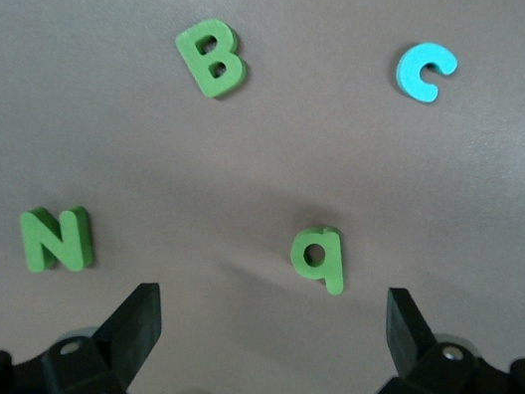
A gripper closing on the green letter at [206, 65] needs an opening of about 2.4 cm.
